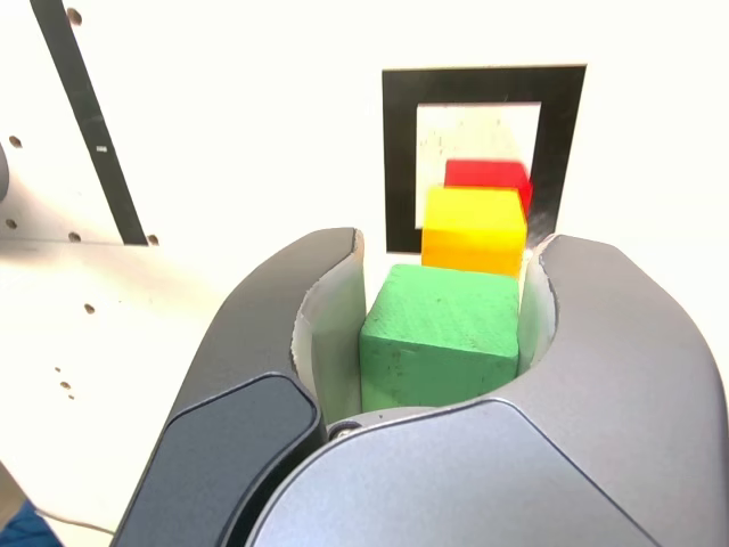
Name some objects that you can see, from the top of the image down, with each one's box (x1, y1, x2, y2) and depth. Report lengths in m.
red cube: [444, 160, 532, 217], 0.231 m
yellow cube: [421, 187, 527, 279], 0.178 m

